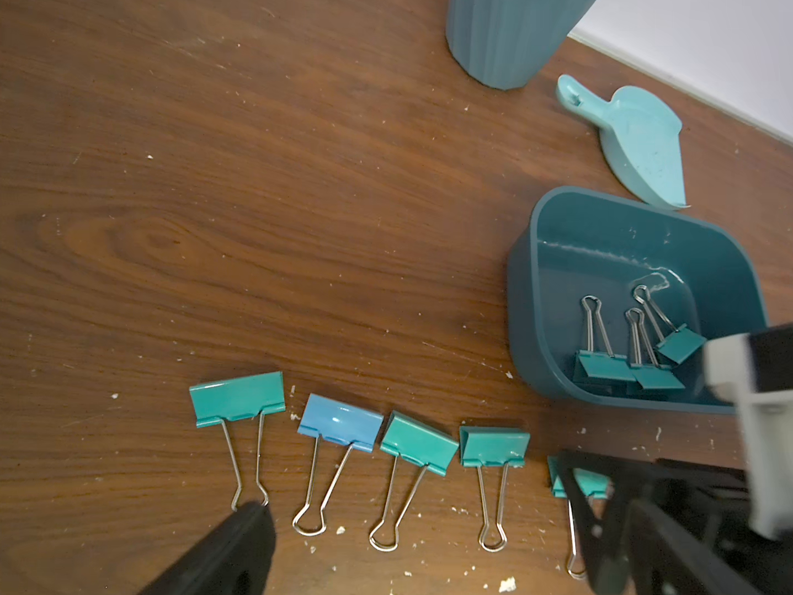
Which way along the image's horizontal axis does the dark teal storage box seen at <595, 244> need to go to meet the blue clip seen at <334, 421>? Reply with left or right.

Left

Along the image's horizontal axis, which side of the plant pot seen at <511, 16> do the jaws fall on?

Left

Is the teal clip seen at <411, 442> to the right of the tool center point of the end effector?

No

